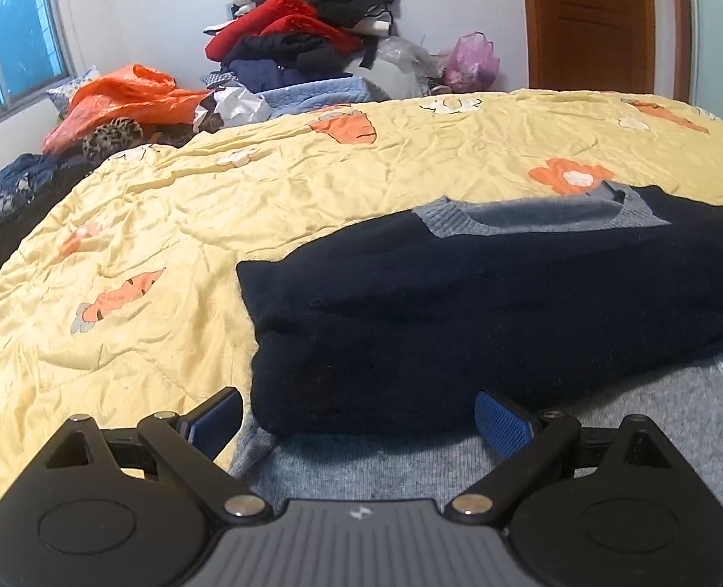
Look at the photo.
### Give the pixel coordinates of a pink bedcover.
The camera can't see the pink bedcover from here.

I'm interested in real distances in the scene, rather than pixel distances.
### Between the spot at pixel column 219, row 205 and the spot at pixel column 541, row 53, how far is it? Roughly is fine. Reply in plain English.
About 231 centimeters apart.

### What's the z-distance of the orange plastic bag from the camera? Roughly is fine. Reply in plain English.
Around 75 centimeters.

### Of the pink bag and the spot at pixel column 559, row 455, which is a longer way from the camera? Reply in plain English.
The pink bag, by depth.

